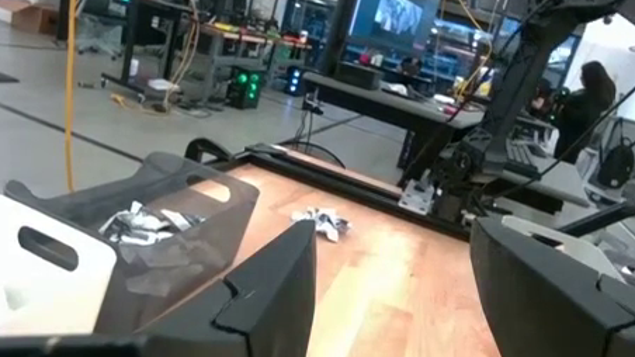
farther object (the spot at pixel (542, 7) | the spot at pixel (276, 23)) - the spot at pixel (276, 23)
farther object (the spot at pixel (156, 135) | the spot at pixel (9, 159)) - the spot at pixel (156, 135)
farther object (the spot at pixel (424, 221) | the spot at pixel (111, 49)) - the spot at pixel (111, 49)
